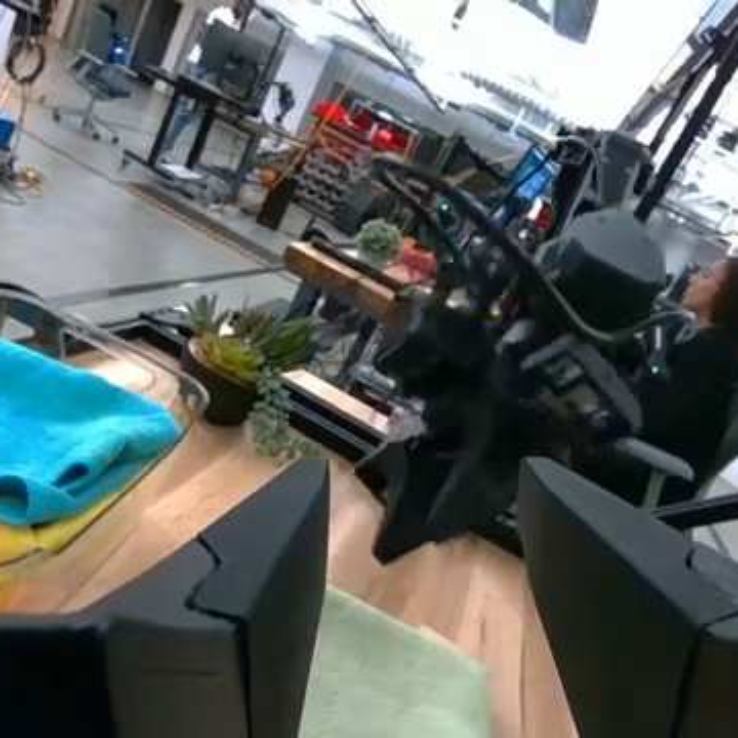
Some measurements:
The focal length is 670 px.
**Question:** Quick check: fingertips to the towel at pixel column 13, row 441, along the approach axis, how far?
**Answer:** About 24.6 cm along the axis.

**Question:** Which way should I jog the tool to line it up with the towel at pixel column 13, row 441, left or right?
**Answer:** My answer: left.

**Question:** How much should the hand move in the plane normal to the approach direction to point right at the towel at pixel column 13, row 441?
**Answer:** It's 21.9 cm left and 11.1 cm down in the gripper's frame.

